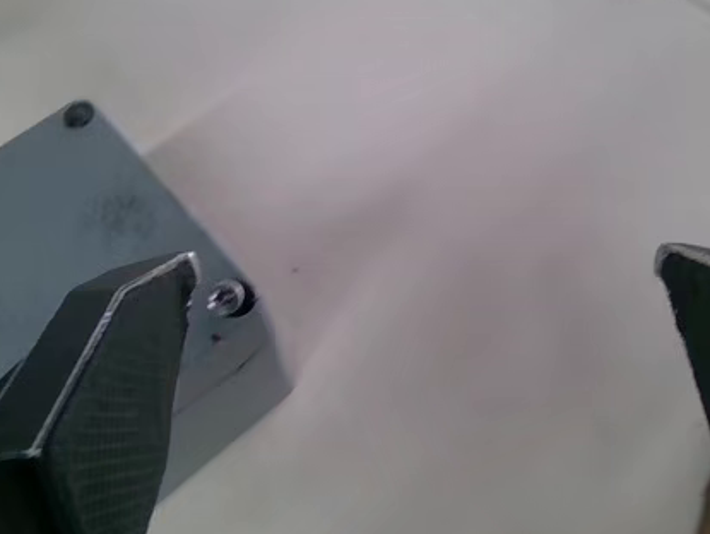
**Question:** I'd like the distance from the camera to the spot at column 171, row 259. No need to be exact.
**Answer:** Approx. 101 millimeters.

**Question:** What's the camera depth reading for the spot at column 281, row 500? No need to be exact.
**Answer:** Approx. 164 millimeters.

**Question:** Find the distance between the spot at column 445, row 302 and the camera. No need to be exact.
**Answer:** Approx. 183 millimeters.

**Question:** Would you say the spot at column 170, row 343 sits under 210 millimeters away from the camera? True or false?
**Answer:** True.

